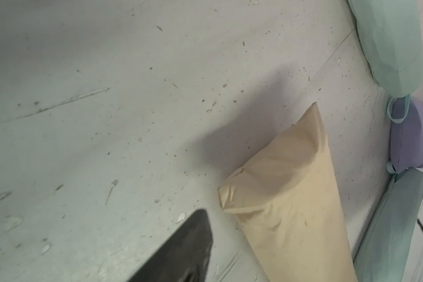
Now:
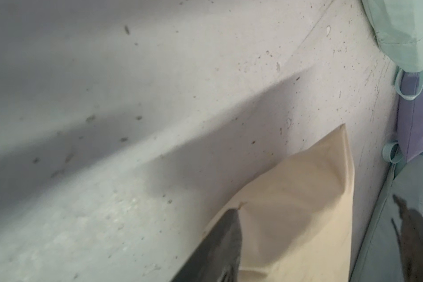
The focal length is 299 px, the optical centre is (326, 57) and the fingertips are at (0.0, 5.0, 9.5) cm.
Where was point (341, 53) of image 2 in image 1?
[347, 78]
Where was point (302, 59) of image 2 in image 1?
[323, 76]
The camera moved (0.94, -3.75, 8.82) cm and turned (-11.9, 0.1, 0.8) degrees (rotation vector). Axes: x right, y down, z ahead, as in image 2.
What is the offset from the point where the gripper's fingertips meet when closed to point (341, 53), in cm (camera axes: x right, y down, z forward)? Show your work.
In image 1: (347, 78)
Lens distortion: small
Without the rotation = (347, 78) rotated by (11.9, -0.1, -0.8) degrees = (346, 15)
Shift in y = 15 - 53 = -38 px
Pixels from centre = 15 - 57 = -42 px
Depth = (focal length × move down - pixels from centre × move ahead) / shift = (299 × (-3.75) - (-42) × 8.82) / (-38) = (-1121.25 - (-370.44)) / (-38) = -750.81 / (-38) = 19.8 cm
Right of the camera = (x - centre x) × depth / focal length = (341 - 326) × 19.8 / 299 = 1.0 cm
Down from the camera = (y - centre y) × depth / focal length = (53 - 57) × 19.8 / 299 = -0.3 cm
From the fingertips = (right, down, depth) - fingertips = (1.0, -0.3, 19.8) - (0.0, 5.0, 9.5) = (1.0, -5.3, 10.3) cm
Is that point where the fingertips would close? no
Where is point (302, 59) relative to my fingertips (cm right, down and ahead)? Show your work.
In image 1: (323, 76)
Lens distortion: small
Without the rotation = (323, 76) rotated by (11.9, -0.1, -0.8) degrees = (322, 14)
Shift in y = 14 - 59 = -45 px
Pixels from centre = 14 - 57 = -43 px
Depth = (focal length × move down - pixels from centre × move ahead) / shift = (299 × (-3.75) - (-43) × 8.82) / (-45) = (-1121.25 - (-379.26)) / (-45) = -741.99 / (-45) = 16.5 cm
Right of the camera = (x - centre x) × depth / focal length = (302 - 326) × 16.5 / 299 = -1.3 cm
Down from the camera = (y - centre y) × depth / focal length = (59 - 57) × 16.5 / 299 = 0.1 cm
From the fingertips = (right, down, depth) - fingertips = (-1.3, 0.1, 16.5) - (0.0, 5.0, 9.5) = (-1.3, -4.9, 7.0) cm
Is that point where the fingertips would close? no
